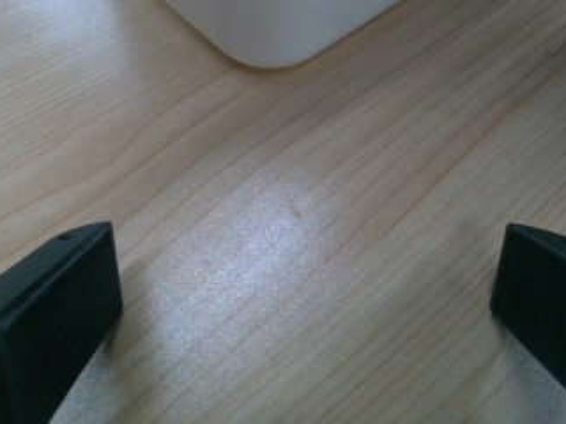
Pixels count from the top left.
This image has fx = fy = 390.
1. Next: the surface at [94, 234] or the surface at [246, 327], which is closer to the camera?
surface at [94, 234]
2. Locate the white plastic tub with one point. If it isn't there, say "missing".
[282, 30]
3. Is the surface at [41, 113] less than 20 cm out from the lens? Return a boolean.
true
